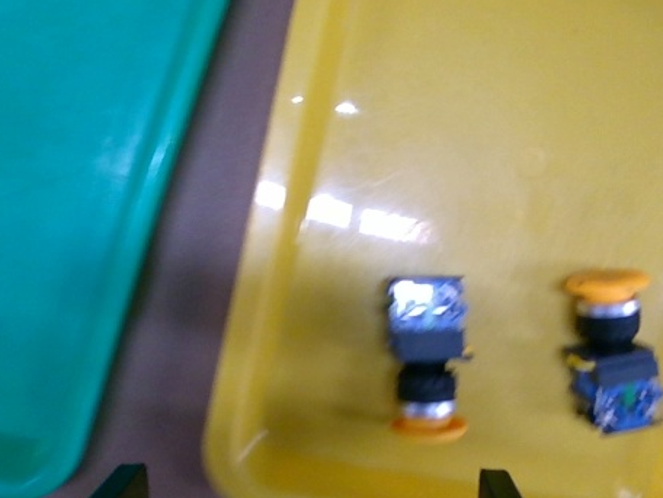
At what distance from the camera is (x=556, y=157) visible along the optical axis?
291 millimetres

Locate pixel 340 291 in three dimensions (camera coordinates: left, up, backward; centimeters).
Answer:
(-0.5, -2.2, -28.5)

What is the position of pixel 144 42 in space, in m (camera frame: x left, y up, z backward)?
(0.089, 0.098, -0.278)

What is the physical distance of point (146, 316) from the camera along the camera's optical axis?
28.0cm

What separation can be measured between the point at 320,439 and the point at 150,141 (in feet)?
0.548

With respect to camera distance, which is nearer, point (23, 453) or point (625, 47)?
point (23, 453)

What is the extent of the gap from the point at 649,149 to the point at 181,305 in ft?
0.844

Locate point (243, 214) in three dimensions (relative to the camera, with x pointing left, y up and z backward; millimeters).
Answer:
(43, 17, -282)

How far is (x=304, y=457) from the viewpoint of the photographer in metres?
0.284

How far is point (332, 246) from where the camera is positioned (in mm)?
284

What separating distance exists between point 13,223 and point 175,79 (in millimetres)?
105

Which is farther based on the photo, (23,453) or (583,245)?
(583,245)

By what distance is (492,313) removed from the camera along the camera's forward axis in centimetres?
29.1

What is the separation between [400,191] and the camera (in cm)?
28.6

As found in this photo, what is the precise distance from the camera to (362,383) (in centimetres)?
28.7

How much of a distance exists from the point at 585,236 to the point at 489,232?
5.3cm

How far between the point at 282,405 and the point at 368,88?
165 mm

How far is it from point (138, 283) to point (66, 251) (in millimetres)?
37

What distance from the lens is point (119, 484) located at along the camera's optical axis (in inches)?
5.32

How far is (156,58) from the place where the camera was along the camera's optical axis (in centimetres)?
27.8

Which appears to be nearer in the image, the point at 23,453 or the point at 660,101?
the point at 23,453
